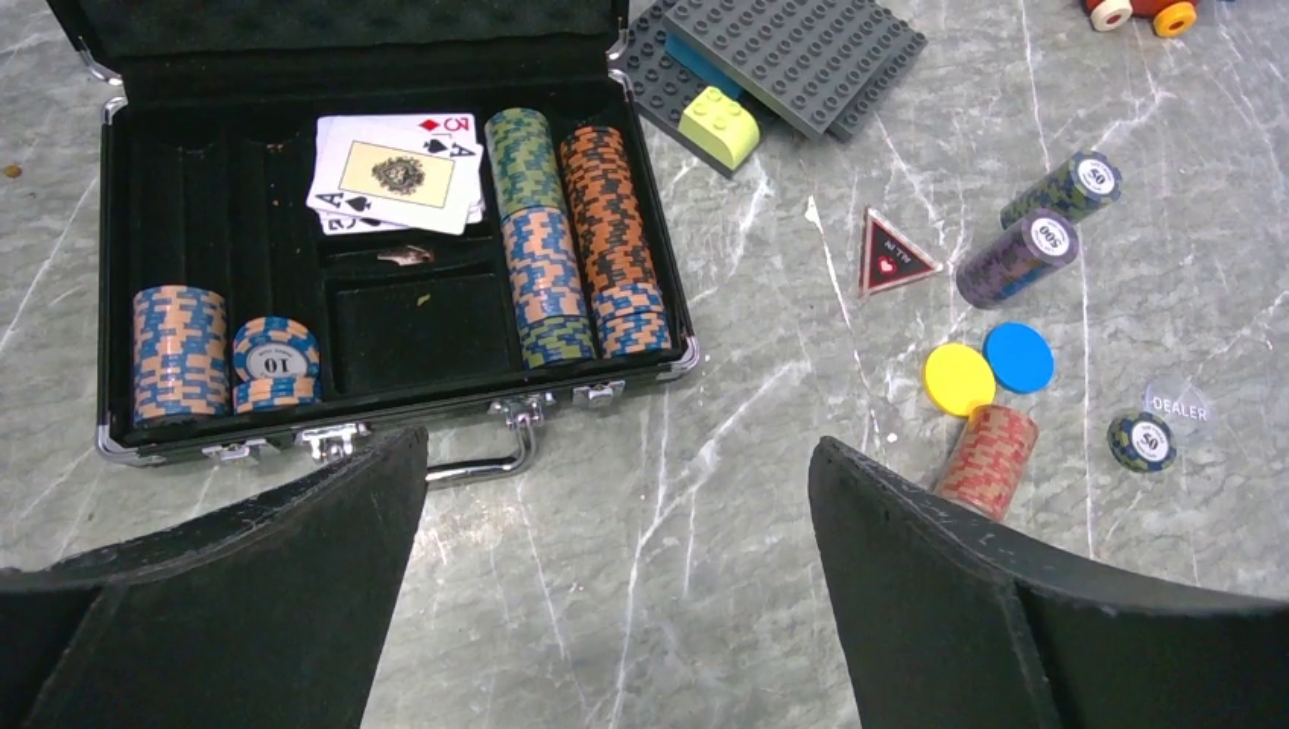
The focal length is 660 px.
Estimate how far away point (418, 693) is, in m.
0.328
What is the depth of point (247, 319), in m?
0.353
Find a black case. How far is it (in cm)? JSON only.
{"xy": [107, 304], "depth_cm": 32.2}
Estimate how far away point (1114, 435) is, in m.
0.436
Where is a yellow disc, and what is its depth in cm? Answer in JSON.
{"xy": [959, 378], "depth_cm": 43.1}
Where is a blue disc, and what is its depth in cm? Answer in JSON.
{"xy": [1020, 357], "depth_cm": 44.3}
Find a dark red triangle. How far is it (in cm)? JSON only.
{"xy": [897, 254], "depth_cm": 45.5}
